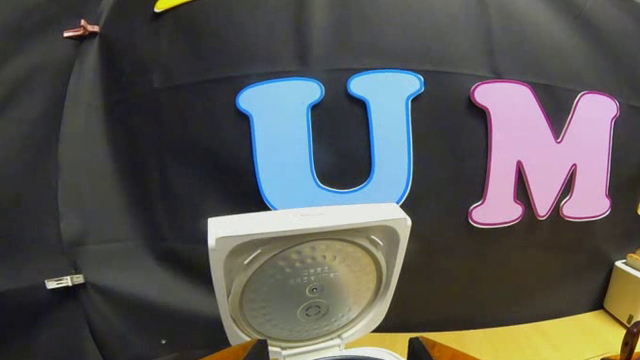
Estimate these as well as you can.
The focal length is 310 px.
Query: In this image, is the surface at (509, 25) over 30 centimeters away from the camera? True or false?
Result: true
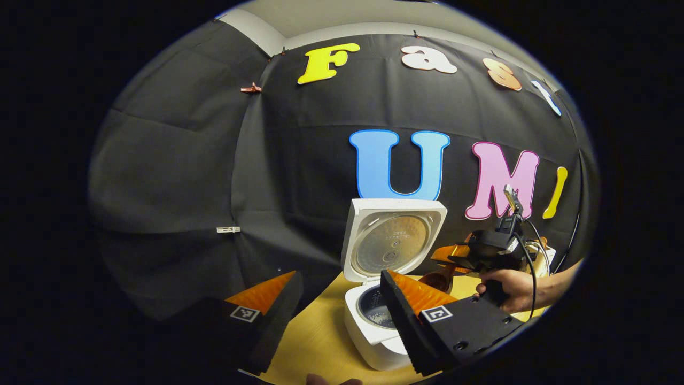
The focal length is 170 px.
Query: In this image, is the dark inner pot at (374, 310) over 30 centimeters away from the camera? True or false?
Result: true
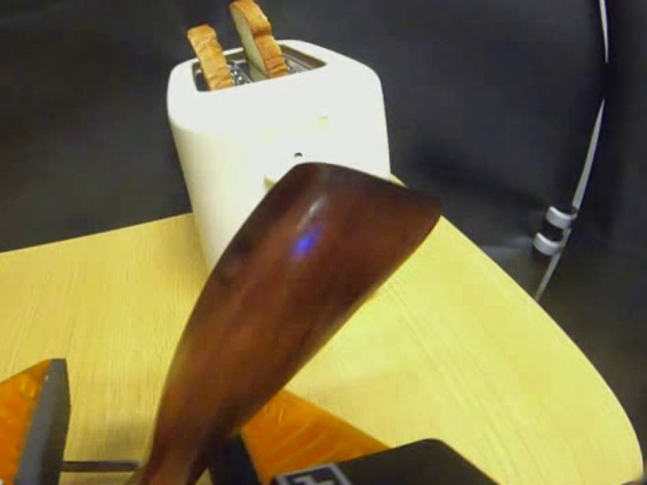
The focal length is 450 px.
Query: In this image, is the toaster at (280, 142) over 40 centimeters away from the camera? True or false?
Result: false
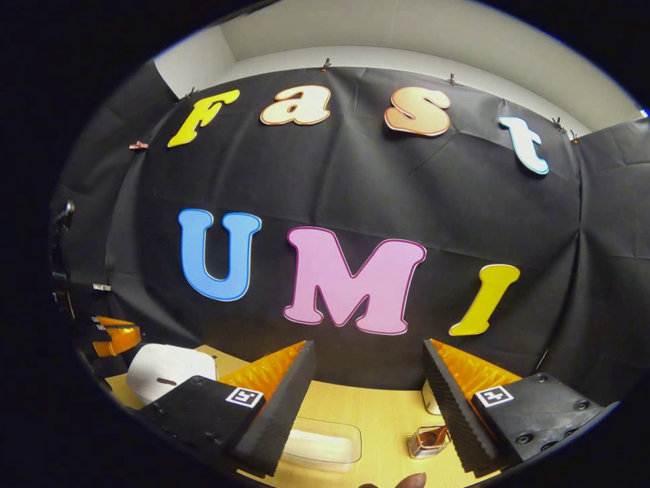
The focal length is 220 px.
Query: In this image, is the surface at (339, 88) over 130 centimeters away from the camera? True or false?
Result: false
